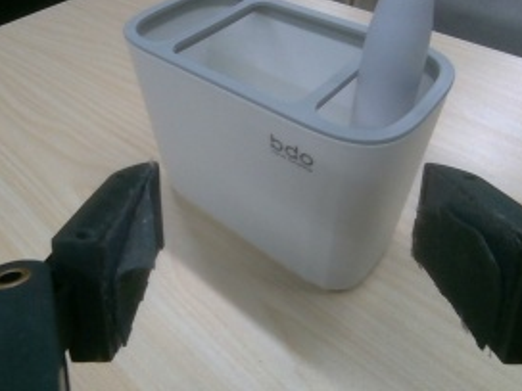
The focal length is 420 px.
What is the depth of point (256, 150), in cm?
17.8
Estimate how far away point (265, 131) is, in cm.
16.5
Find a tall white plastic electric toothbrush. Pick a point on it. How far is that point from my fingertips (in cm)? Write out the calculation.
Where the fingertips would meet: at (283, 185), depth ≈ 11.2 cm
Tall white plastic electric toothbrush: at (400, 31), depth ≈ 14.4 cm
Ahead = object depth - fingertip depth = 14.4 - 11.2 = 3.2 cm
Right of the fingertips ≈ 4.3 cm
Down from the fingertips ≈ -5.1 cm
Distance = sqrt(ahead^2 + right^2 + down^2) = sqrt(3.2^2 + 4.3^2 + (-5.1)^2) = 7.4 cm
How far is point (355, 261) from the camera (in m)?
0.202
